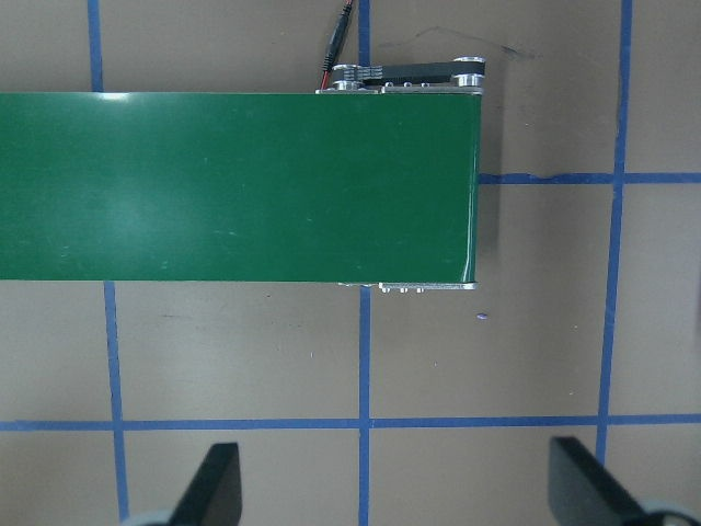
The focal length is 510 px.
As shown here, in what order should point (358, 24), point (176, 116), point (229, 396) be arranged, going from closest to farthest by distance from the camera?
1. point (176, 116)
2. point (358, 24)
3. point (229, 396)

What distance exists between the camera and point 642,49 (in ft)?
1.510

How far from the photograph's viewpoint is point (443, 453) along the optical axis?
51.0 cm

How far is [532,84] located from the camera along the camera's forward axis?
46.3cm

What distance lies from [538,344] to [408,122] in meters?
0.255

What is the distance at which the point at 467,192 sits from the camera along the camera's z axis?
0.406 metres

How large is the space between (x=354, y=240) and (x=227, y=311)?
0.522 feet

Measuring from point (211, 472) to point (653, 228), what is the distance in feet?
1.596

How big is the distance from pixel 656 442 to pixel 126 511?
0.543 metres

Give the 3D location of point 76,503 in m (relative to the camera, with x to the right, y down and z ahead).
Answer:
(-0.283, 0.245, 0.512)

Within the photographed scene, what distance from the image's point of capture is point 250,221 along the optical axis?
1.334ft

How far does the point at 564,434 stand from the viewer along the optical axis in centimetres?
50.9

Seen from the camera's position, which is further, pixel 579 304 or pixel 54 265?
pixel 579 304

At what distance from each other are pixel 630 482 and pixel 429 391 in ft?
0.758

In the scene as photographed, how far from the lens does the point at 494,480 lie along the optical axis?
0.514 metres

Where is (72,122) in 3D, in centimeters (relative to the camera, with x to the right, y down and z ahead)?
(-22.1, -11.0, 39.5)

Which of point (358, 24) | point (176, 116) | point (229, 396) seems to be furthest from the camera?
point (229, 396)

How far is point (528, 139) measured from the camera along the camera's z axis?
469 millimetres

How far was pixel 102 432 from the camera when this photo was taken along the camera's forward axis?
1.647ft

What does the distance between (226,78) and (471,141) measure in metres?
0.228

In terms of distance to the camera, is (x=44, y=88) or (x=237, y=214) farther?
(x=44, y=88)

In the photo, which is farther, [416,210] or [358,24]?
[358,24]

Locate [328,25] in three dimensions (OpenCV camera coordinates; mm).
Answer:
(-24, -212, 454)
